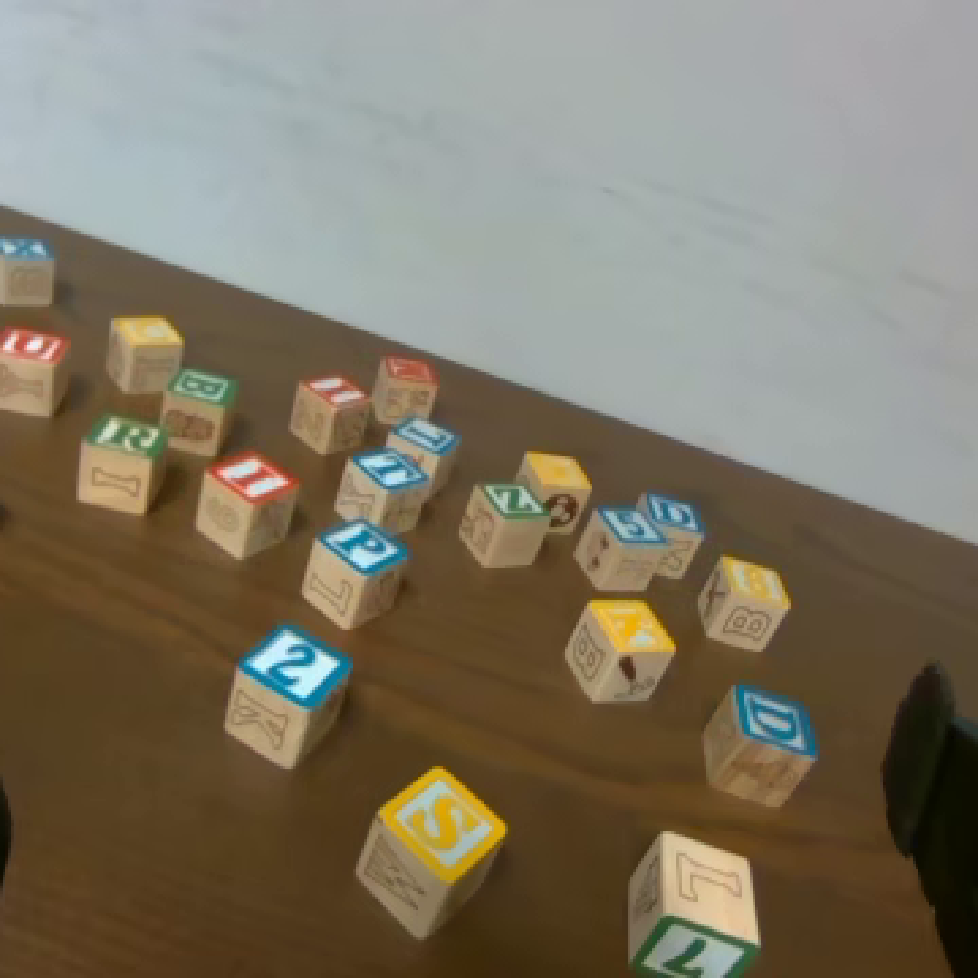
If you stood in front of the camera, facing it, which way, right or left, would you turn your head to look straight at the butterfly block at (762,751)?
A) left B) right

A)

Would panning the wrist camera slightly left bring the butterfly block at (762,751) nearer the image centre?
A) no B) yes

A)

